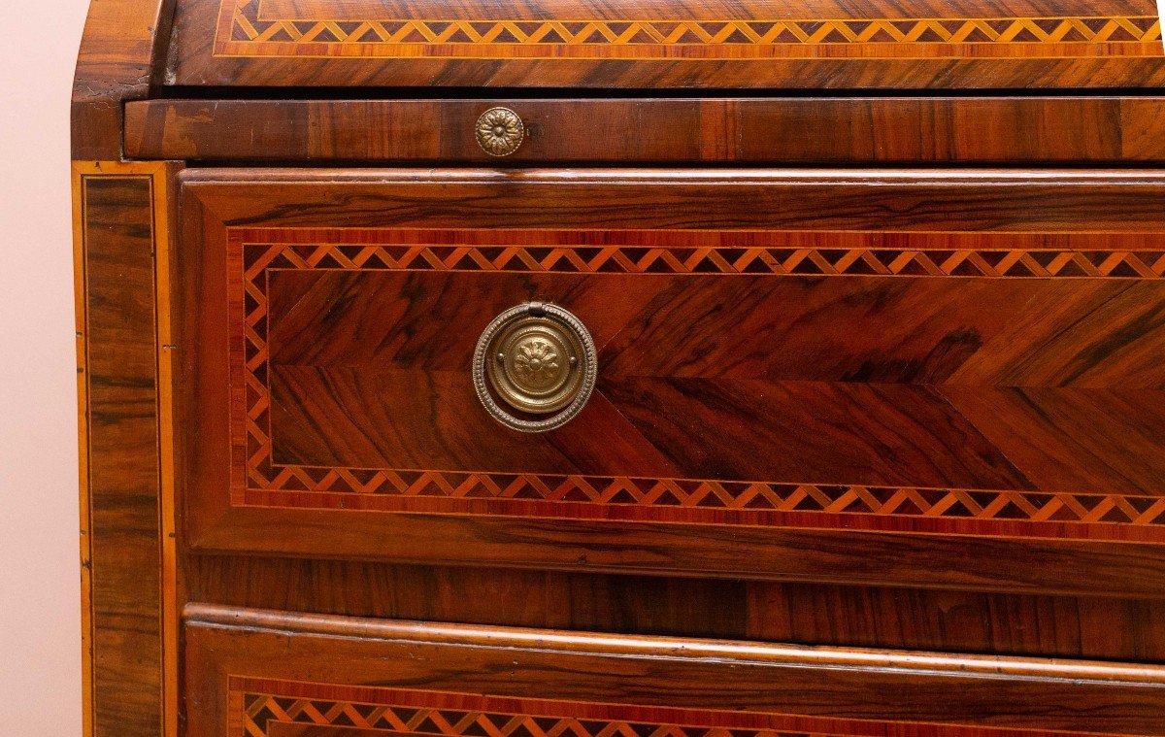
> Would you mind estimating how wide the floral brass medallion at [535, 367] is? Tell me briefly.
Just about 6.1 cm.
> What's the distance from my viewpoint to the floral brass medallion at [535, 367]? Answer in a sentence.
It's about 61.5 cm away.
